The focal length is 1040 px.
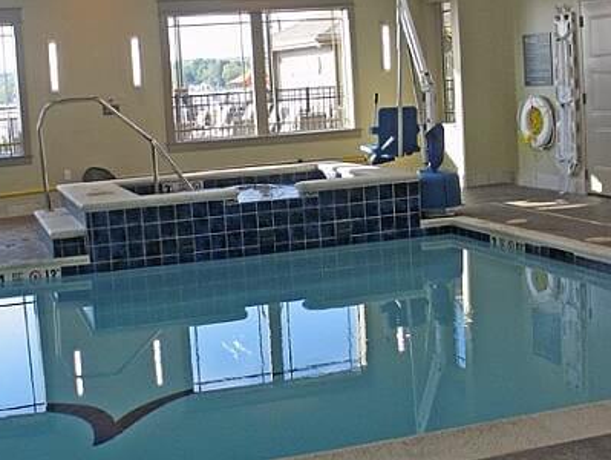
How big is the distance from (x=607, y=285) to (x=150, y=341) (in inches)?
107

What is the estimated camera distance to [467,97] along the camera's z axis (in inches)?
409

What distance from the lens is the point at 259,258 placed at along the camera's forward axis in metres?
7.70

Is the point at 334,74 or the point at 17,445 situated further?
the point at 334,74

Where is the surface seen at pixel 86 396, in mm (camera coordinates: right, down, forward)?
(-987, 748, 4699)

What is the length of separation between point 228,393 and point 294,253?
3.22 m

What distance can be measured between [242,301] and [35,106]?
15.2 feet

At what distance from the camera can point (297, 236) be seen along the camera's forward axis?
787 centimetres

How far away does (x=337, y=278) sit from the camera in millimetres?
7024

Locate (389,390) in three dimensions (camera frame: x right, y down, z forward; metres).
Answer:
(0.36, 0.69, 4.55)

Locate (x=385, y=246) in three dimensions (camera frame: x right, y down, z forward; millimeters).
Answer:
(608, 122, 8024)

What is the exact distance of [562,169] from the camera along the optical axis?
9631 millimetres

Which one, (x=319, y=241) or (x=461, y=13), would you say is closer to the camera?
(x=319, y=241)

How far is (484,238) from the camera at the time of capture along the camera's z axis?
793cm

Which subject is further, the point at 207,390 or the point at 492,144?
the point at 492,144

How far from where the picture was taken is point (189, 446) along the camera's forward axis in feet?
13.0

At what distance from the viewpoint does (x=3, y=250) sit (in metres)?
7.85

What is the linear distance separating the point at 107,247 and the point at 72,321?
130 cm

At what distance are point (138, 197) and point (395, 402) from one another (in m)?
3.58

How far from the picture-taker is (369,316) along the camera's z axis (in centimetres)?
599

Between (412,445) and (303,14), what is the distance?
8.53 metres

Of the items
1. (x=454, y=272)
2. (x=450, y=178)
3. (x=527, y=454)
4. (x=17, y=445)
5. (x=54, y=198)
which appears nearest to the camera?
(x=527, y=454)

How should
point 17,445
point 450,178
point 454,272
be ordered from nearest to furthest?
point 17,445, point 454,272, point 450,178
